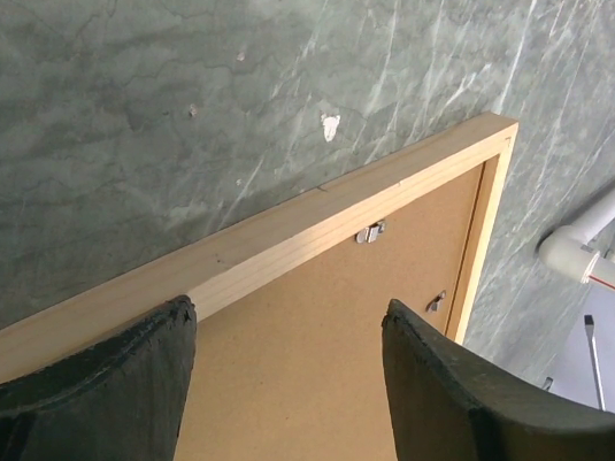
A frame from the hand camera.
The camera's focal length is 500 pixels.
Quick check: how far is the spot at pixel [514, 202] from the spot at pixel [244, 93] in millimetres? 286mm
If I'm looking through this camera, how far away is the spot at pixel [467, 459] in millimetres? 68mm
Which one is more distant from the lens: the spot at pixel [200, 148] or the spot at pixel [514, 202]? the spot at pixel [514, 202]
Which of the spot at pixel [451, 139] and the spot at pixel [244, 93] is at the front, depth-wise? the spot at pixel [244, 93]
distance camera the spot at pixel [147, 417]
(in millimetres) 103mm
